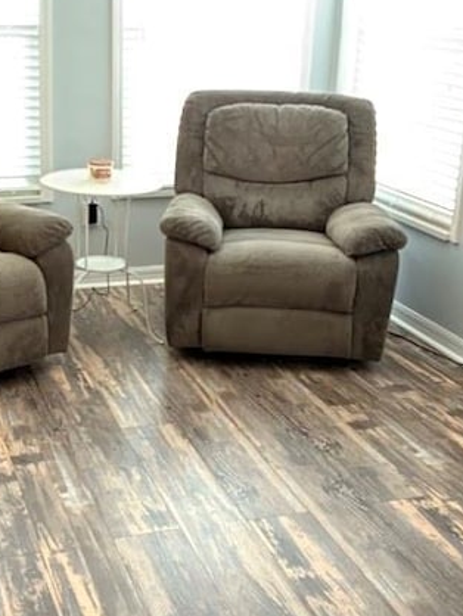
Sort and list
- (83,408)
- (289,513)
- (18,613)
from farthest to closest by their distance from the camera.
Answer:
(83,408)
(289,513)
(18,613)

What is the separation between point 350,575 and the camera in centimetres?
252

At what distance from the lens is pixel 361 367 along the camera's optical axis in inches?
154

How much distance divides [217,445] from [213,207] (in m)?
1.34

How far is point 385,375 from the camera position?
3.86m

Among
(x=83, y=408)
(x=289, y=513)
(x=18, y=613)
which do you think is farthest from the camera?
(x=83, y=408)

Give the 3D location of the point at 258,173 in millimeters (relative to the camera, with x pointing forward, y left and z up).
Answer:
(4182, -123, 618)

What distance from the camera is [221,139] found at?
13.7 feet

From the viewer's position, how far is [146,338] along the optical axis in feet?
13.5

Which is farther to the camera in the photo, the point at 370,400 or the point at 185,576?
the point at 370,400

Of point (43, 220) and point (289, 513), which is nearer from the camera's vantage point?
point (289, 513)

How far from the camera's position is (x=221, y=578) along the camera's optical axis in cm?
247

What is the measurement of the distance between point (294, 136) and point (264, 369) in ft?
3.61

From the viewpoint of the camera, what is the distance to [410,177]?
4.37 meters

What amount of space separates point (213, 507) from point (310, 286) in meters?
1.20

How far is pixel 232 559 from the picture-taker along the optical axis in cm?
255

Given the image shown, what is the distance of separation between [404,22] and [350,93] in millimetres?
576

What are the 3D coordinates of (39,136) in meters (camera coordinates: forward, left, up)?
(4.41, 0.95, 0.85)

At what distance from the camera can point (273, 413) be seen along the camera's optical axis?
11.3ft

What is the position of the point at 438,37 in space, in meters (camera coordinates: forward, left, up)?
(4.08, -0.91, 1.20)

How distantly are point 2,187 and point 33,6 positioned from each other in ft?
2.91

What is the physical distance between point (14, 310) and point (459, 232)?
1.94 m
